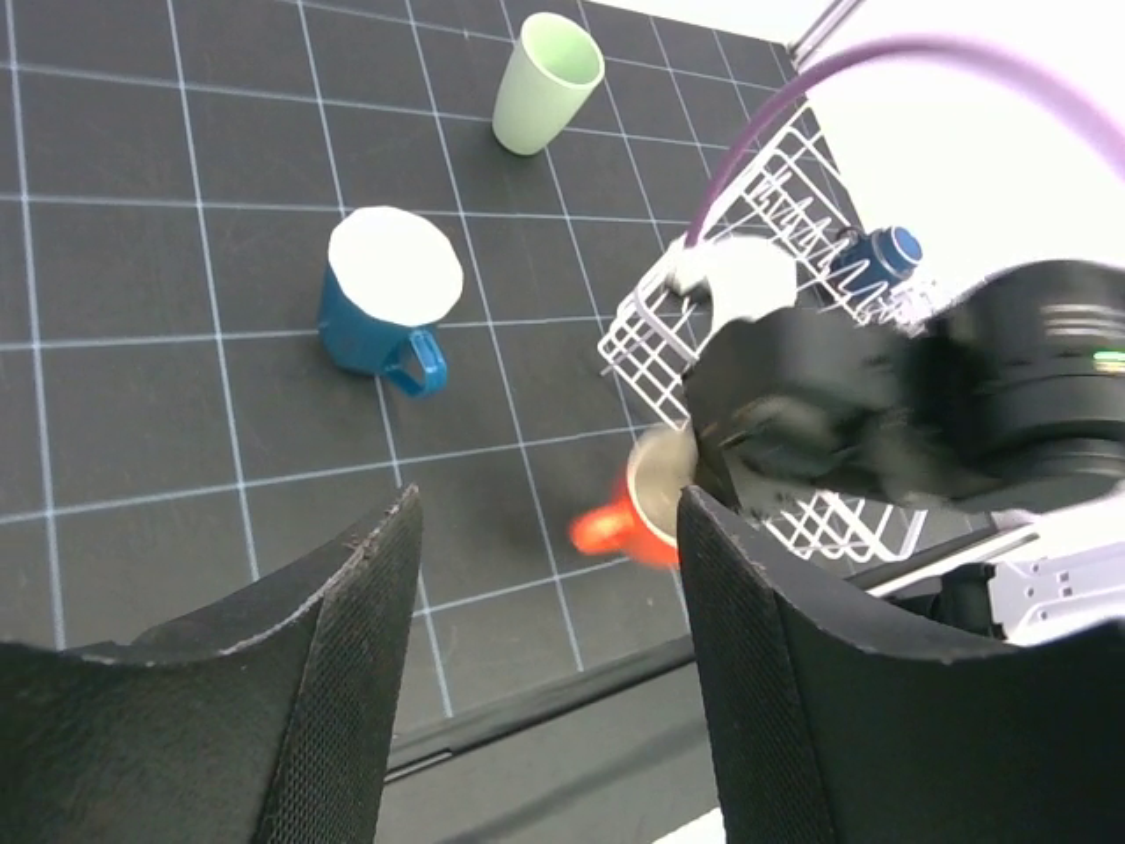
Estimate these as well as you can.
Which way the mug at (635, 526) moves to reach the blue cup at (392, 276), left or right in the image: left.
Considering only the image's vertical axis, the way the blue cup lies from the mug is up.
